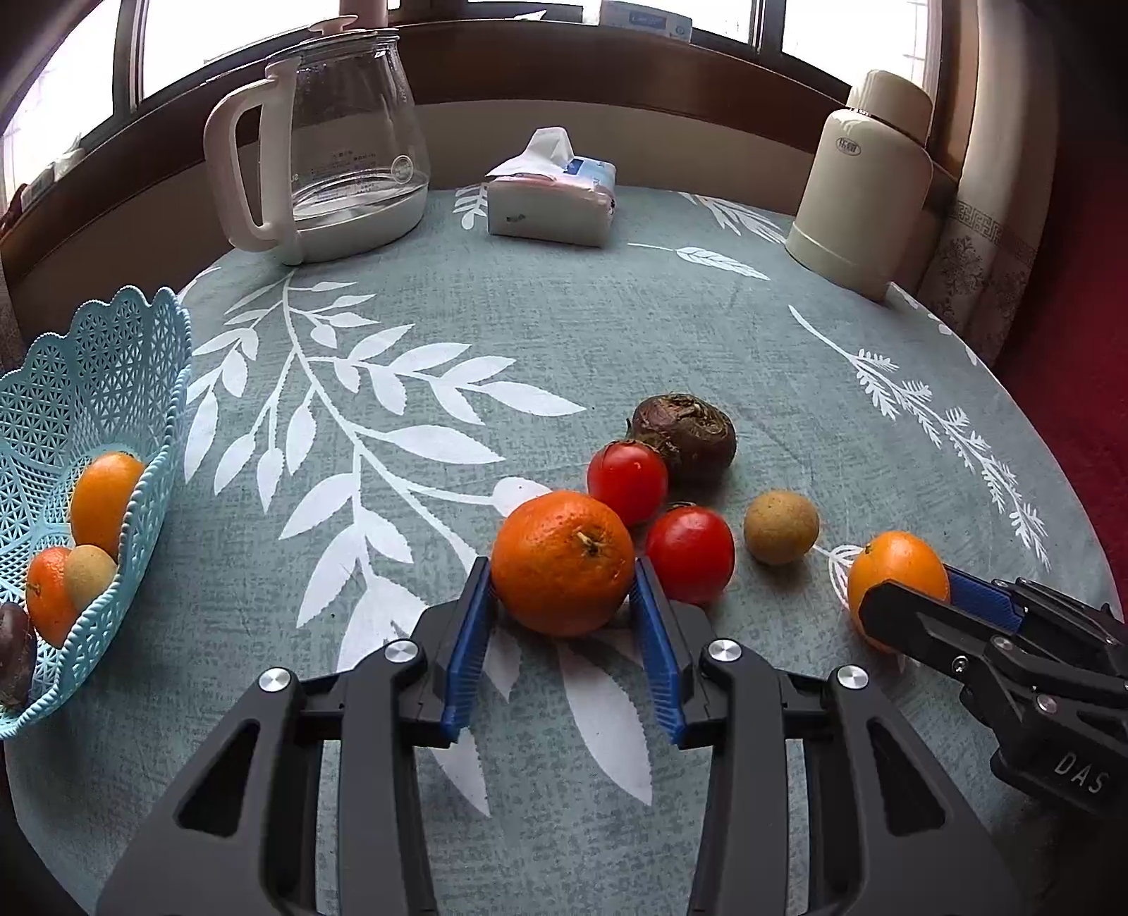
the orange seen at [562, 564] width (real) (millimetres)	37
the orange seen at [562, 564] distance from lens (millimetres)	102
